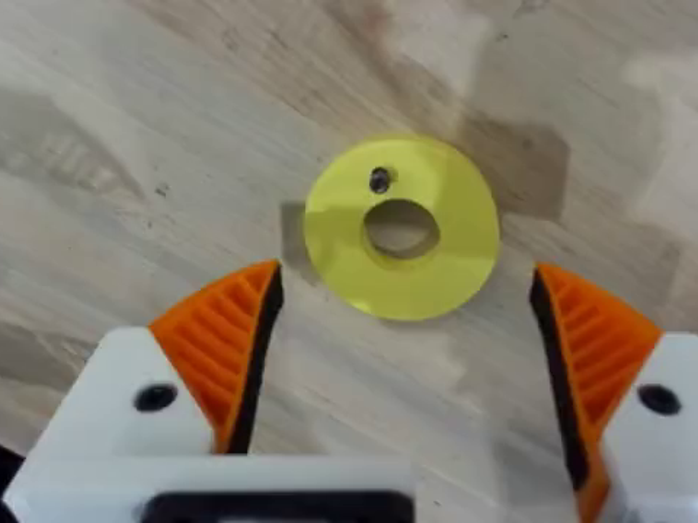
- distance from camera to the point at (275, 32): 9.0 inches.
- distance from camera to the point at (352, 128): 9.4 inches.
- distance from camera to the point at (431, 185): 9.0 inches.
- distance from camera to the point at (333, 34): 8.8 inches.
